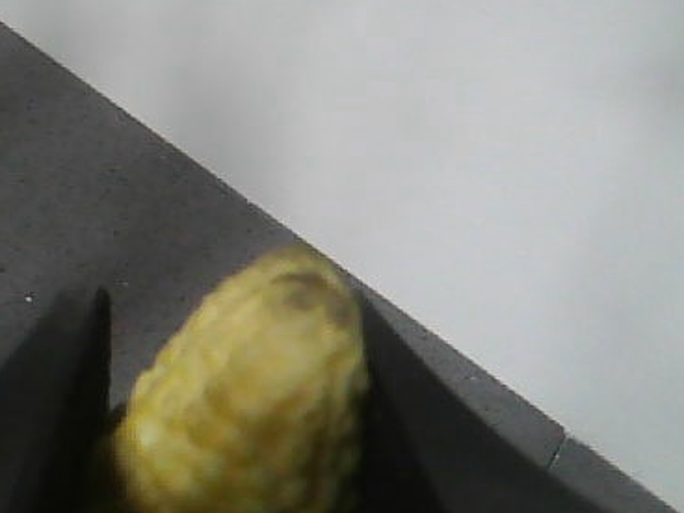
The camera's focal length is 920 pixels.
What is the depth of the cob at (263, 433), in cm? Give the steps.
Actual span: about 2.3 cm
Edges: (124, 414), (358, 446)
Apparent span = sqrt((358 - 124)^2 + (446 - 414)^2) = 236 px
Depth = focal length * actual span / apparent span = 920 * 2.3 / 236 = 9.0 cm
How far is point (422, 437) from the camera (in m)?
0.083
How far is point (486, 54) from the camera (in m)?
0.531
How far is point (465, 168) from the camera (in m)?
0.578
